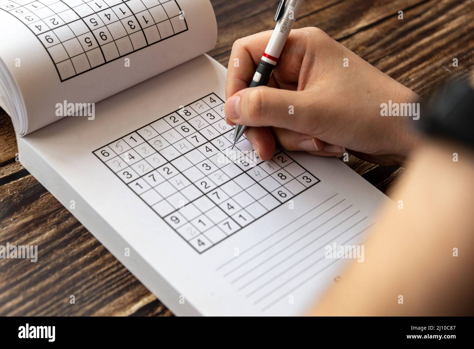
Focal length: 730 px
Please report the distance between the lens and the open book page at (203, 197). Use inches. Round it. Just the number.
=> 17
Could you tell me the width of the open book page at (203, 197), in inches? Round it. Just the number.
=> 5
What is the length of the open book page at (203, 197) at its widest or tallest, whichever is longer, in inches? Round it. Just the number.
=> 8
